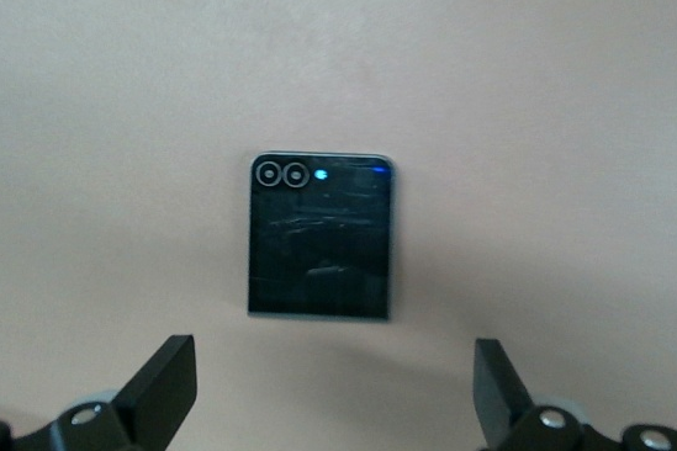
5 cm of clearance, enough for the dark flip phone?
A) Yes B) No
B
